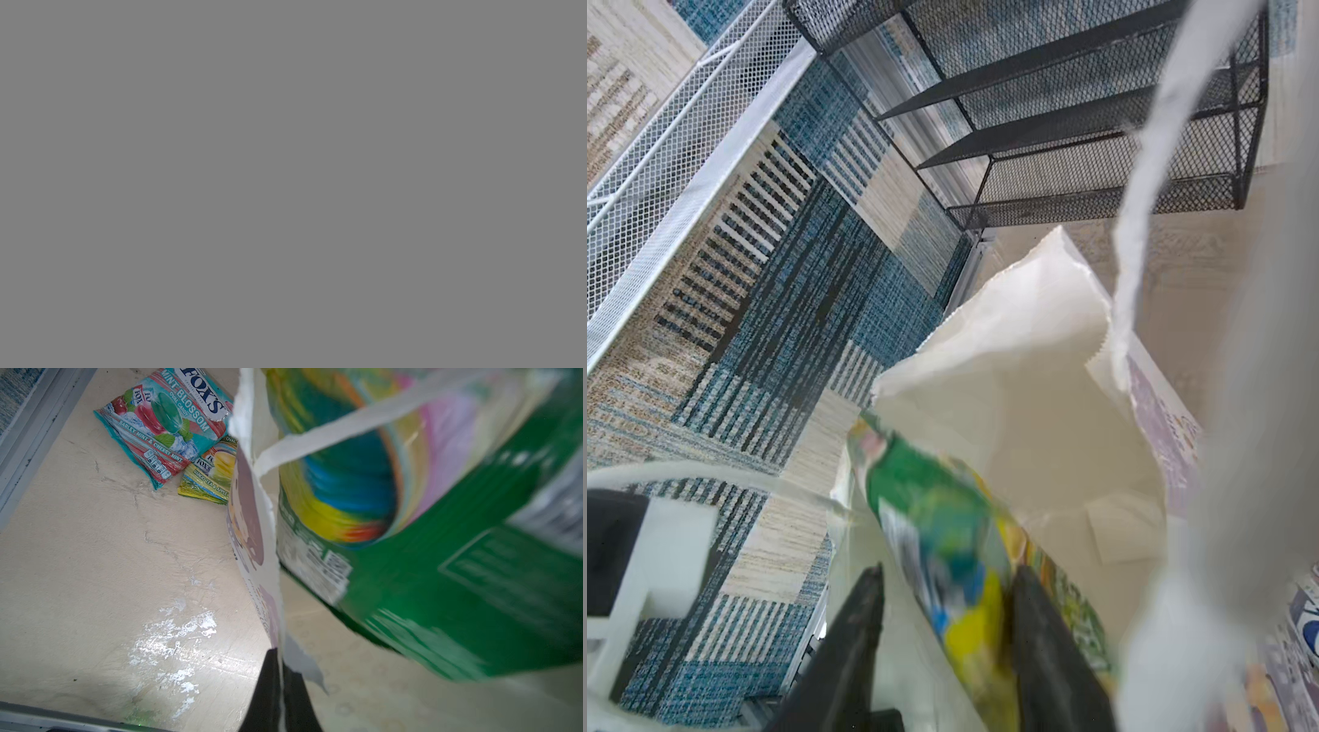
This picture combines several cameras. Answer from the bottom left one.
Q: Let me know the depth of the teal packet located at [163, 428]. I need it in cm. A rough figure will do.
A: 28
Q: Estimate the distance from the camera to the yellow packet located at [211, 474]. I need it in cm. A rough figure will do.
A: 30
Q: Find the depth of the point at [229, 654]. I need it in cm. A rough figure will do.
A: 32
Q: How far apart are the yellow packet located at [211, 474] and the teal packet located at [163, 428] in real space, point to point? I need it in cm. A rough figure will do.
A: 8
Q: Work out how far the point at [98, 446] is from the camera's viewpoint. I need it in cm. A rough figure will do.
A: 28
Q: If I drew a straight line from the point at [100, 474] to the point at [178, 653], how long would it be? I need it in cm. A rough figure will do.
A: 26
